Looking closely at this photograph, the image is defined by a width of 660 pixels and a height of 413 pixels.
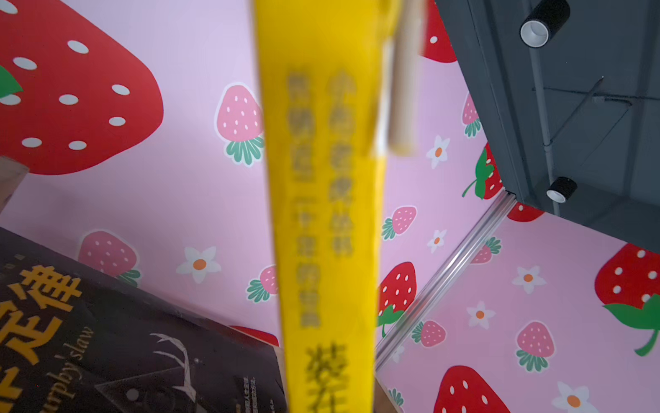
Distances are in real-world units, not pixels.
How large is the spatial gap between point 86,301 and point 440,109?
1.891ft

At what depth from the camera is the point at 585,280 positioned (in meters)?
0.571

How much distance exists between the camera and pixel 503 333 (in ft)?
2.007

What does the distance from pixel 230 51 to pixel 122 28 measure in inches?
4.21

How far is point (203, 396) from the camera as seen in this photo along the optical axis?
16.9 centimetres

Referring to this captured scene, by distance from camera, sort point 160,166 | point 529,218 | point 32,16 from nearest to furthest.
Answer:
point 32,16 → point 160,166 → point 529,218

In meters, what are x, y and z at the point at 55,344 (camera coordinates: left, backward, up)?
(0.137, -0.135, -0.064)

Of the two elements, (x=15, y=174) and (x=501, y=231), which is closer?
(x=15, y=174)

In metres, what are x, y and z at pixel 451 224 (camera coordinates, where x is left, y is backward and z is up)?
(-0.306, -0.708, -0.047)

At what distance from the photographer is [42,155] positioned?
311mm

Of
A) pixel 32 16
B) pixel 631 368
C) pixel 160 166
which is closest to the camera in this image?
pixel 32 16

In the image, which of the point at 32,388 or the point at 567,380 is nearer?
the point at 32,388

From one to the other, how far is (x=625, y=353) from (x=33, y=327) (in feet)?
2.567

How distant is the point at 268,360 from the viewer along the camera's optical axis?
23.8 cm

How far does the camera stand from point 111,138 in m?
0.336

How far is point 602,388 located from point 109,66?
86.2cm

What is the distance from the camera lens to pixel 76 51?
30.0 cm

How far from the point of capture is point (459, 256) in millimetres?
746

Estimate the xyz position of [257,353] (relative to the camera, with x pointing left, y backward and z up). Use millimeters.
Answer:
(64, -237, -121)

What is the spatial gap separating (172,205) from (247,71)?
19.5 cm

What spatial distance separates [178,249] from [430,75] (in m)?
0.498

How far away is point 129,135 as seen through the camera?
34.3 cm

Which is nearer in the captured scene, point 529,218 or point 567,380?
point 567,380
